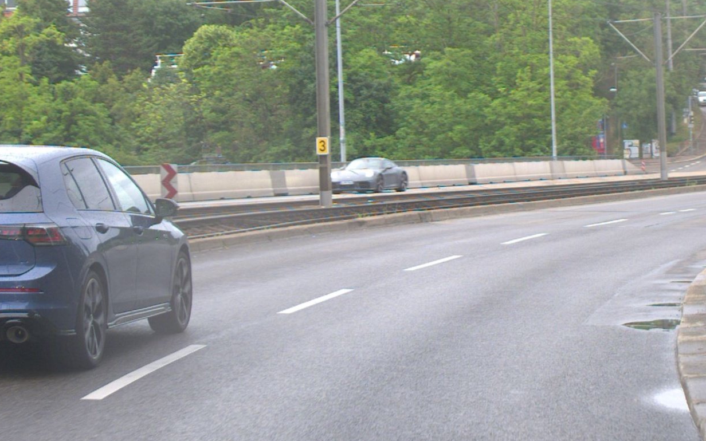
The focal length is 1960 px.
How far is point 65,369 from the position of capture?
39.1 feet

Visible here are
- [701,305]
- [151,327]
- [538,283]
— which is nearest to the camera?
[151,327]

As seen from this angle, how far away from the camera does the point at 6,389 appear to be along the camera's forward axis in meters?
11.7

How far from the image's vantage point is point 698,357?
518 inches

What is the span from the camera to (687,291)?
19429 millimetres

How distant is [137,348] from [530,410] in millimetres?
3992

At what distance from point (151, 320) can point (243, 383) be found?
1.92 metres

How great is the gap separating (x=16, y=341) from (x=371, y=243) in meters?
16.9

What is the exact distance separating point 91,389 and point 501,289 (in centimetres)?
847

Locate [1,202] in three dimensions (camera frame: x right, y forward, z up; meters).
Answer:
(-2.09, 11.63, 0.11)

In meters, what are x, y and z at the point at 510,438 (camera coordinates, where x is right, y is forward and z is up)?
(0.81, 10.15, -1.12)

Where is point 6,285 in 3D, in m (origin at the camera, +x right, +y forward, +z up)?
(-2.03, 11.49, -0.38)

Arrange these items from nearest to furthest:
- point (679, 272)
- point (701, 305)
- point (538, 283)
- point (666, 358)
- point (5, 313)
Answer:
1. point (5, 313)
2. point (666, 358)
3. point (701, 305)
4. point (538, 283)
5. point (679, 272)

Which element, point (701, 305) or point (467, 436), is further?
point (701, 305)

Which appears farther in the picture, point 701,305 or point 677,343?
point 701,305

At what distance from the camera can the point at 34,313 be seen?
11589mm

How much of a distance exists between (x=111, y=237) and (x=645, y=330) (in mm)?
4917

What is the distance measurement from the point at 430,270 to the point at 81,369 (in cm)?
1075

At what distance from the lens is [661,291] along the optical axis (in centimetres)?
1949

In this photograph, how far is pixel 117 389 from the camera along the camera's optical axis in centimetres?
1178

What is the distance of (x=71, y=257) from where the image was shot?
1194 cm

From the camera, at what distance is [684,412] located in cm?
1107

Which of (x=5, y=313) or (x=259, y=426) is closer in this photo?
(x=259, y=426)
